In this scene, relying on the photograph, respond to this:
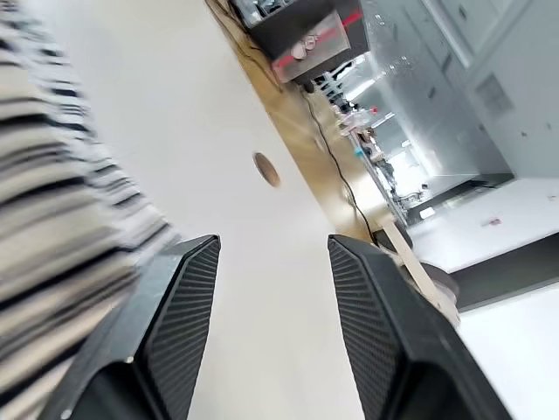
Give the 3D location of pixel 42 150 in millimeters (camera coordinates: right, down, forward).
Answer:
(-98, -31, 110)

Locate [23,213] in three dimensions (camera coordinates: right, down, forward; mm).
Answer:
(-90, -4, 93)

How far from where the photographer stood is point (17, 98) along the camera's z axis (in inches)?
4.37

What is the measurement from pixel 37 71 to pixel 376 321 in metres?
0.183

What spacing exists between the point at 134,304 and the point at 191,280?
1.7 centimetres

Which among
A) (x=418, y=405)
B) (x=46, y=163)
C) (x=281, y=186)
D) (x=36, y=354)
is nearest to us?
(x=418, y=405)

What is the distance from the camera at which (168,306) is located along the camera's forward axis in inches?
2.39

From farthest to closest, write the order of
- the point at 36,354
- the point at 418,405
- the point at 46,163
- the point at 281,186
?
the point at 281,186
the point at 46,163
the point at 36,354
the point at 418,405

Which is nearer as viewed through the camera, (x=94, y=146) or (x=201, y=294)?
(x=201, y=294)

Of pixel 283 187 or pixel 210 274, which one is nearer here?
pixel 210 274

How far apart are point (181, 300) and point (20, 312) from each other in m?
0.058

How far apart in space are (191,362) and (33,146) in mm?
109

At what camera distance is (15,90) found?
0.367 ft

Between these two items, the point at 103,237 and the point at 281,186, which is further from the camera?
the point at 281,186

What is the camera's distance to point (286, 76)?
0.660m

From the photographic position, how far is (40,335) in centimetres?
8.3

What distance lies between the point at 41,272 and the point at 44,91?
9.2cm

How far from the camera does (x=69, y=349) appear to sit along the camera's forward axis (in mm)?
88

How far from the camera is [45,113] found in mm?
120

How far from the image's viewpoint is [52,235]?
0.098 metres

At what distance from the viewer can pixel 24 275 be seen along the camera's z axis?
0.284 feet

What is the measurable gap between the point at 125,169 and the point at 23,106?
4.7 centimetres

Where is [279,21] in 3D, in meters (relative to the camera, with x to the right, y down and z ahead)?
(0.005, -0.451, 0.586)
